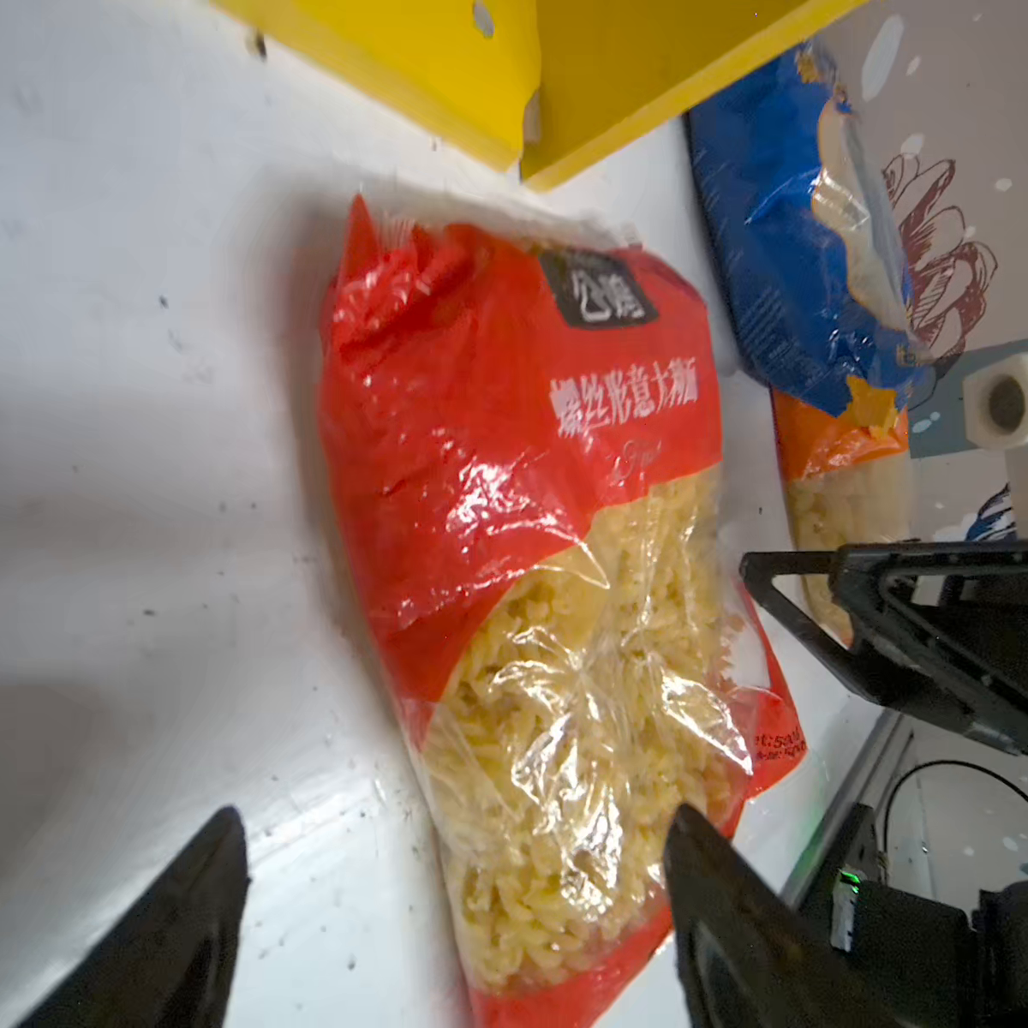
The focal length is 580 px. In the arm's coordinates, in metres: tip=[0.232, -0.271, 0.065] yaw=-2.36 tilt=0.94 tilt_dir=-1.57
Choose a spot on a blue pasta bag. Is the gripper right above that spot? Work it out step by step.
Blue pasta bag: at (795, 201)
Spot straight below the gripper: (280, 765)
Error right in the picture ~ 0.236 m
Error up in the picture ~ 0.215 m
Picture right, in the arm's axes = (cos(yaw), sin(yaw)) = (cos(-2.36), sin(-2.36)) = (-0.710, -0.704)
Picture up, in the arm's axes = (-sin(yaw), cos(yaw)) = (0.704, -0.710)
Move = error right * picture right + error up * picture up = 0.236 * (-0.710, -0.704) + 0.215 * (0.704, -0.710) = (-0.016, -0.319) m
Goal = tip + move = (0.232, -0.271) + (-0.016, -0.319) = (0.216, -0.590) m
Distance to move = sqrt((-0.016)**2 + (-0.319)**2) = 0.319 m
Lined up (within 0.02 m)? 0.319 >= 0.02, so no
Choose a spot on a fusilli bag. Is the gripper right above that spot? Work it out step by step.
Fusilli bag: at (521, 383)
Spot straight below the gripper: (280, 765)
Error right in the picture ~ 0.033 m
Error up in the picture ~ 0.081 m
Picture right, in the arm's axes = (cos(yaw), sin(yaw)) = (cos(-2.36), sin(-2.36)) = (-0.710, -0.704)
Picture up, in the arm's axes = (-sin(yaw), cos(yaw)) = (0.704, -0.710)
Move = error right * picture right + error up * picture up = 0.033 * (-0.710, -0.704) + 0.081 * (0.704, -0.710) = (0.034, -0.081) m
Goal = tip + move = (0.232, -0.271) + (0.034, -0.081) = (0.266, -0.352) m
Distance to move = sqrt(0.034**2 + (-0.081)**2) = 0.088 m
Lined up (within 0.02 m)? 0.088 >= 0.02, so no
